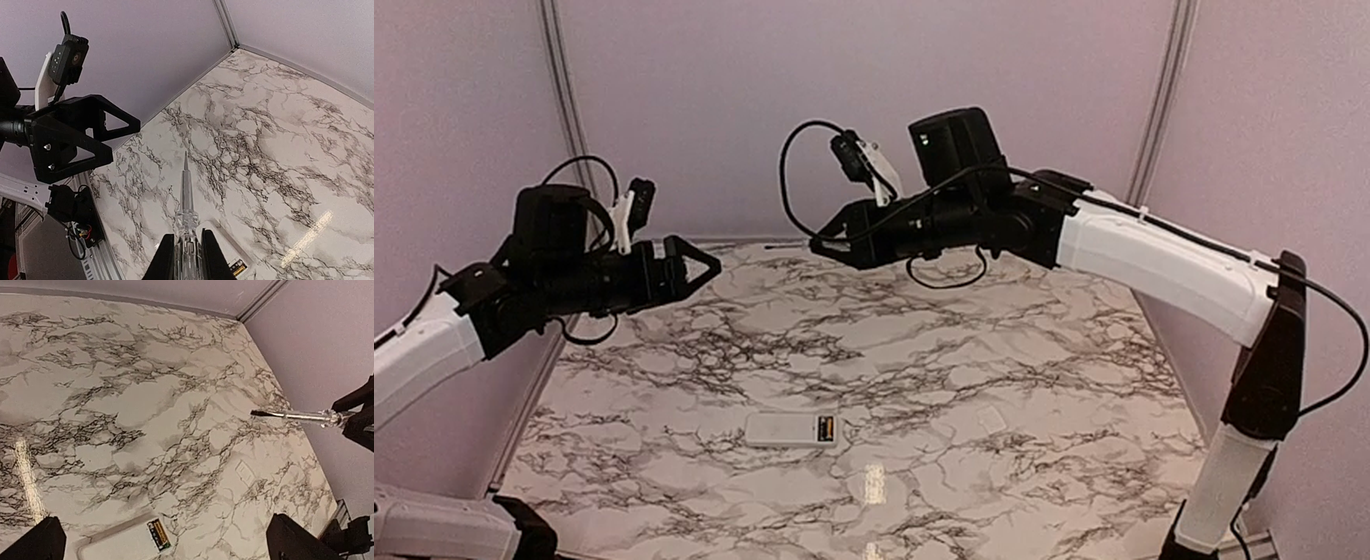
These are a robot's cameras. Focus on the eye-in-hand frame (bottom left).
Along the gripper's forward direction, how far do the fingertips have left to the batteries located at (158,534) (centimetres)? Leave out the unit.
17.4
